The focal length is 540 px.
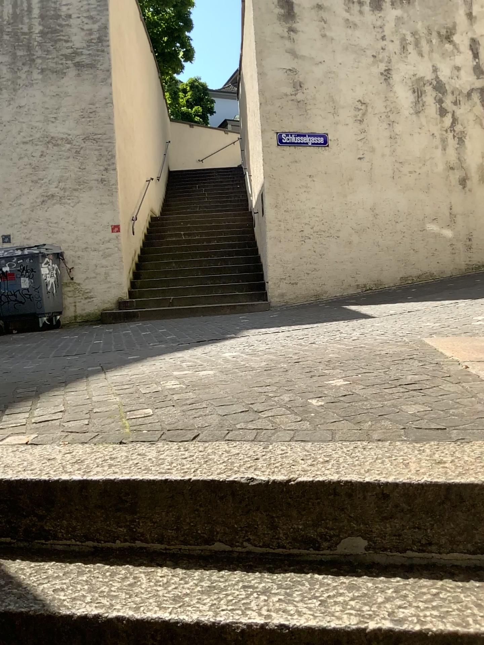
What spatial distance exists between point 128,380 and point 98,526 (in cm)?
125

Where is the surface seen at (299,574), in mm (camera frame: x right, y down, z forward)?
(126, 561, 1189)

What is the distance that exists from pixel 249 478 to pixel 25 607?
0.55 meters

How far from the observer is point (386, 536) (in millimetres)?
1238

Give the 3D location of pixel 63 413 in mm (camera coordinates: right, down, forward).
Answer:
(-682, 351, 2039)

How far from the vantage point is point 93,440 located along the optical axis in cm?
167

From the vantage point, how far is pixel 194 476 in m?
1.32

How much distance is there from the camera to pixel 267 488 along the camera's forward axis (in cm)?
128

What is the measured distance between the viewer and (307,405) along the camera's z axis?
193 cm

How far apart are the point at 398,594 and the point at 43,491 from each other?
90 cm

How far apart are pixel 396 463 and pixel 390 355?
166 cm

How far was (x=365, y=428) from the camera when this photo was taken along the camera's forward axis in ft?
5.32

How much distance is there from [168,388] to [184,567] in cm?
115

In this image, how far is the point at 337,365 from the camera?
2699mm

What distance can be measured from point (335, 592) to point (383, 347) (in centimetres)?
224

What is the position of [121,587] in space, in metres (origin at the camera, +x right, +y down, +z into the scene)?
(-0.27, 0.59, 1.18)

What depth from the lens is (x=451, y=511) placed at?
47.2 inches

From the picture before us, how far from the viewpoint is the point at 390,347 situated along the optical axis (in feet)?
10.5
